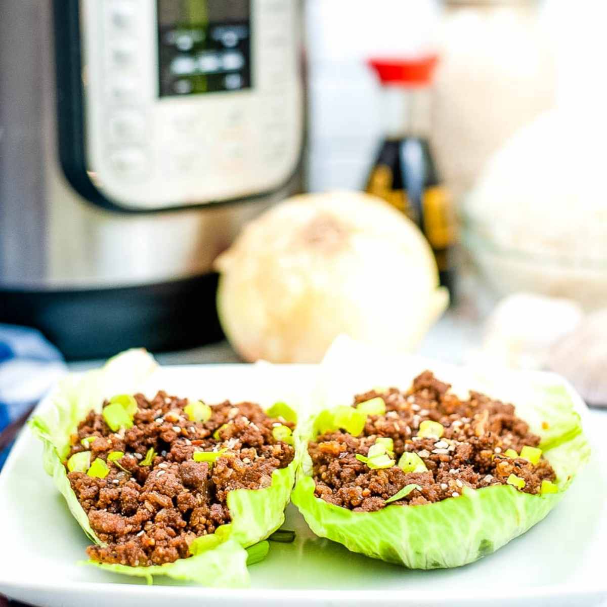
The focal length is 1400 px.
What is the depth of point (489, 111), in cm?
81.5
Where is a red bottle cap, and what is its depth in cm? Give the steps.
Location: (405, 70)
Endpoints: (369, 64), (433, 70)
Apparent span = √((433 − 369)² + (70 − 64)²) = 64 px
True span ≈ 3.6 cm
Distance = focal length × true span ÷ apparent span = 1400 × 3.6 ÷ 64 = 78.8 cm
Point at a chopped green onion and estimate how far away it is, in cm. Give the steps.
Location: (376, 461)
Endpoints: (356, 458), (394, 462)
Apparent span = √((394 − 356)² + (462 − 458)²) = 38 px
True span ≈ 1.4 cm
Distance = focal length × true span ÷ apparent span = 1400 × 1.4 ÷ 38 = 51.6 cm
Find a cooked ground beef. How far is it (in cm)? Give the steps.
Location: (439, 456)
Endpoints: (313, 464), (537, 436)
Apparent span = √((537 − 313)² + (464 − 436)²) = 226 px
True span ≈ 8.6 cm
Distance = focal length × true span ÷ apparent span = 1400 × 8.6 ÷ 226 = 53.3 cm
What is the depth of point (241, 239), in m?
0.73
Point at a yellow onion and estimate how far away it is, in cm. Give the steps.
Location: (327, 279)
Endpoints: (217, 294), (436, 266)
Apparent span = √((436 − 217)² + (294 − 266)²) = 221 px
True span ≈ 11.1 cm
Distance = focal length × true span ÷ apparent span = 1400 × 11.1 ÷ 221 = 70.3 cm
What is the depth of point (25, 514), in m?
0.51
